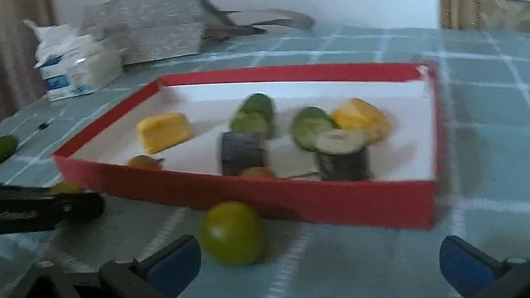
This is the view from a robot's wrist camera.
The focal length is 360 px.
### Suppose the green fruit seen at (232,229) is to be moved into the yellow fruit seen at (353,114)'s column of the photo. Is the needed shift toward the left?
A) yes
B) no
B

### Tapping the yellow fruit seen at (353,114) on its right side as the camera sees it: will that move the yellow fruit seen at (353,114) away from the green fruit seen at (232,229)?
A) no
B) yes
A

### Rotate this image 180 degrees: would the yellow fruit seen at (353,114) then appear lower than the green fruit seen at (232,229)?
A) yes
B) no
A

